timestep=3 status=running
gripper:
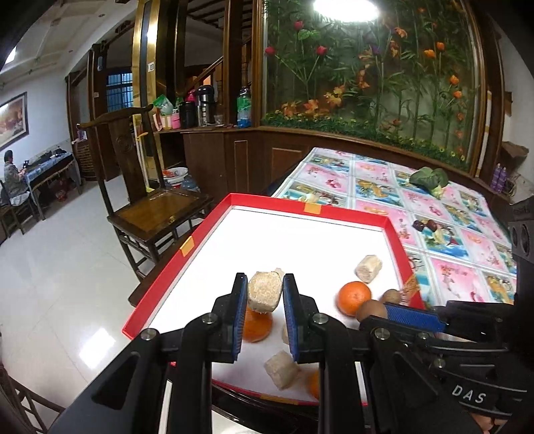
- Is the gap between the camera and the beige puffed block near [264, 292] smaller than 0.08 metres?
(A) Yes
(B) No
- B
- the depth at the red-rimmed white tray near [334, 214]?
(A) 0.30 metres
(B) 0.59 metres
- A
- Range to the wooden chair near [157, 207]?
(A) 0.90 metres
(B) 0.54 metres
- A
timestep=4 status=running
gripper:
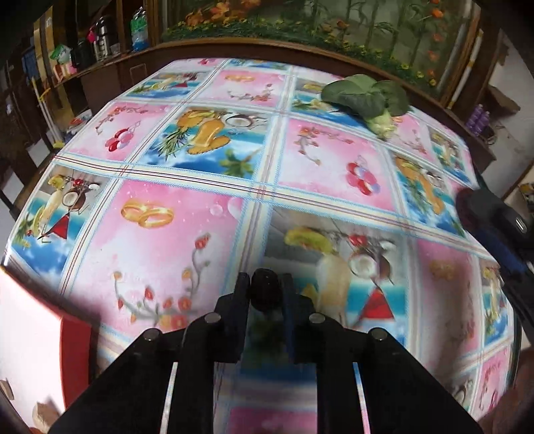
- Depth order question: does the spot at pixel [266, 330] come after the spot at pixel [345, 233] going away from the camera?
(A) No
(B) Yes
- A
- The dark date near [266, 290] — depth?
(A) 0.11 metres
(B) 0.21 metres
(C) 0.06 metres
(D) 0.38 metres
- A
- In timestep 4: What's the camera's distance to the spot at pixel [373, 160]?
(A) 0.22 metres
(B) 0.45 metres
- A
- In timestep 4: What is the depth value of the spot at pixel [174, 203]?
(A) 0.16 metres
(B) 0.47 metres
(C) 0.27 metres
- A
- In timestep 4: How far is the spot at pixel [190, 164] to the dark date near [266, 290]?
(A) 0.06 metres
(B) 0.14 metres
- B
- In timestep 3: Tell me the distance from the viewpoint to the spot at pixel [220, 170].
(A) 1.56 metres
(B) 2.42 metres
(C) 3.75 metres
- A
